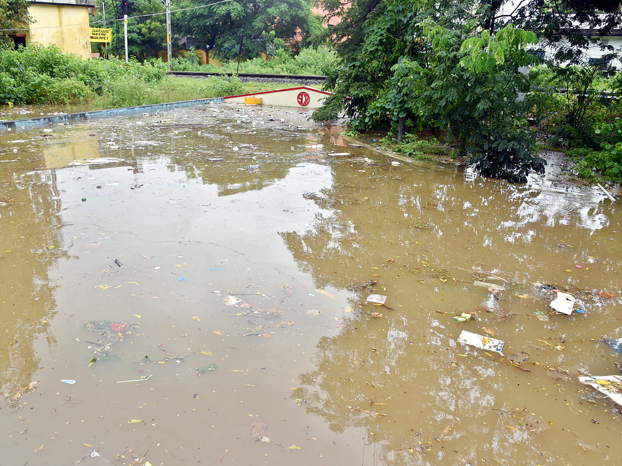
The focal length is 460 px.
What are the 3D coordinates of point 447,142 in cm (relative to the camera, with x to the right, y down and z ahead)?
(230, -152, 768)

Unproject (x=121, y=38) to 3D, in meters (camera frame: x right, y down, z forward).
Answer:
(-15.70, -16.13, 37.69)

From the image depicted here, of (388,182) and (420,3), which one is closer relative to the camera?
(388,182)

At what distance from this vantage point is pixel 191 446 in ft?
7.36

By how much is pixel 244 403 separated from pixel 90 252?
2.50 m

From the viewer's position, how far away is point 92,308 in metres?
3.34

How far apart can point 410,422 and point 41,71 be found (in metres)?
16.9

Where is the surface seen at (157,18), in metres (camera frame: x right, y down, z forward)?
(-11.88, -16.65, 35.37)

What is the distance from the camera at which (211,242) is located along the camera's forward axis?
14.8 feet

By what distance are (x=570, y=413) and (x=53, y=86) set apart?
1595 cm

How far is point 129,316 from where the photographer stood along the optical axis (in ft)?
10.7

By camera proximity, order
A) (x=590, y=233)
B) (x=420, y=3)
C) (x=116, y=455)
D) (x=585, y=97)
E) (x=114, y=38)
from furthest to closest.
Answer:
(x=114, y=38), (x=585, y=97), (x=420, y=3), (x=590, y=233), (x=116, y=455)

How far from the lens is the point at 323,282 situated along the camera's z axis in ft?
12.7

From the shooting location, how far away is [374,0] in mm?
9934

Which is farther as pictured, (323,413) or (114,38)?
(114,38)

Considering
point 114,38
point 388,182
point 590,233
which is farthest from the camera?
point 114,38

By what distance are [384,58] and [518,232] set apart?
6103 millimetres

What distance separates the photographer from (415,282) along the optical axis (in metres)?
3.88

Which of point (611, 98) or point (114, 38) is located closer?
point (611, 98)

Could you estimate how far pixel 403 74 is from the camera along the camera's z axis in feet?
27.9

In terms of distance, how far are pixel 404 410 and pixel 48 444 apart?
5.97 feet

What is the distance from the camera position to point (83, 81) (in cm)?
1553

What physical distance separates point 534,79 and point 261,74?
57.3 feet
